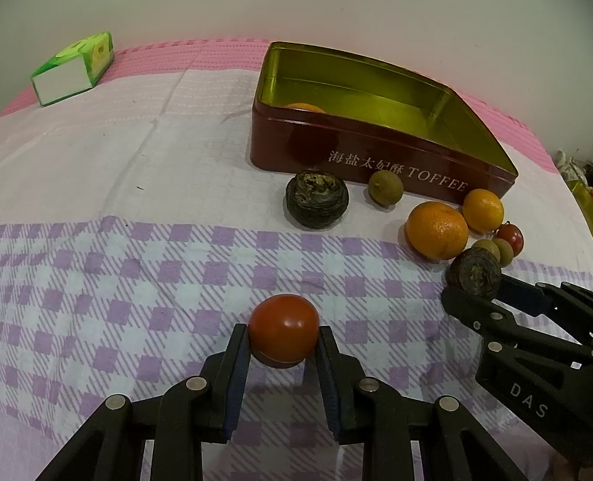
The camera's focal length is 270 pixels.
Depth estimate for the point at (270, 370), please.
11.6 cm
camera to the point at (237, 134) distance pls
20.6 cm
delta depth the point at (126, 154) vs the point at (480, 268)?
3.7 cm
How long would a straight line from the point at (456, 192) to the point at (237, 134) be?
18.8 cm
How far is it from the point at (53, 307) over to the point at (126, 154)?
13.1 cm
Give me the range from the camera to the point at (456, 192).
19.7 cm
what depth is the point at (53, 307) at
10.5 cm
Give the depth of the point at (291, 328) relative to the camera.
10.4 cm
